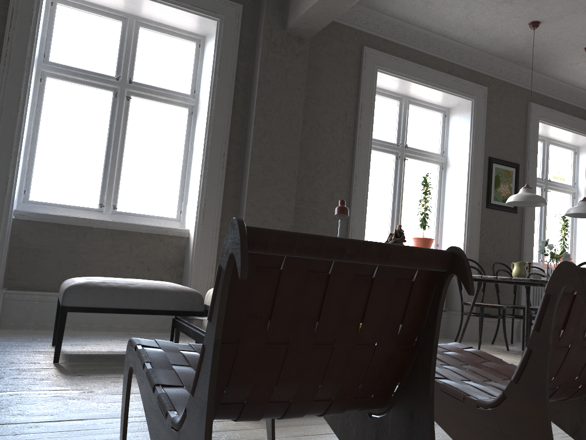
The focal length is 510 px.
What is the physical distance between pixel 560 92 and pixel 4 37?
626 centimetres

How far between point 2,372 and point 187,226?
220cm

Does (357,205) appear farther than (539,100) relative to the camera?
No

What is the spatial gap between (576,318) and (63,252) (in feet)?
12.5

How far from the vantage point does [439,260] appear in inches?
41.4

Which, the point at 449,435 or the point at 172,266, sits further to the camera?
the point at 172,266

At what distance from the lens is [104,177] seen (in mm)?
4389

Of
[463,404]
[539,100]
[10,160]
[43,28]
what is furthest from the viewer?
[539,100]

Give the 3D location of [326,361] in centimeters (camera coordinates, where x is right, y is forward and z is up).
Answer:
(2, 105, -29)

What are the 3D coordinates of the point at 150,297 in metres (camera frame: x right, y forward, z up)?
(-1.00, 3.09, -0.47)

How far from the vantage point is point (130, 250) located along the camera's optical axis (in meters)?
4.29

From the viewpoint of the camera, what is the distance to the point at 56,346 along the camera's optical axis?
112 inches

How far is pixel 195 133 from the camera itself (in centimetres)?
473

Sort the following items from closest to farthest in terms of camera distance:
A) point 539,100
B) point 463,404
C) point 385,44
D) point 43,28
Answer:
point 463,404 < point 43,28 < point 385,44 < point 539,100

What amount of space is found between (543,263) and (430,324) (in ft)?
21.4

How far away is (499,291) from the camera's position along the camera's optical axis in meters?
6.02

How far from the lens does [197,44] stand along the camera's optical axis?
483 cm

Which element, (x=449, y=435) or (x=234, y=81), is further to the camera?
(x=234, y=81)

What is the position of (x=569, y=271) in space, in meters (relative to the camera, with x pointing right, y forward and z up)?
(0.62, 1.24, -0.12)

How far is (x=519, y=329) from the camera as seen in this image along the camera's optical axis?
609 cm

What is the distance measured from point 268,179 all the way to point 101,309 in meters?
1.94

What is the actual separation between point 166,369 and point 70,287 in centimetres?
184

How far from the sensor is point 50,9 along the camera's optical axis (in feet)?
13.9
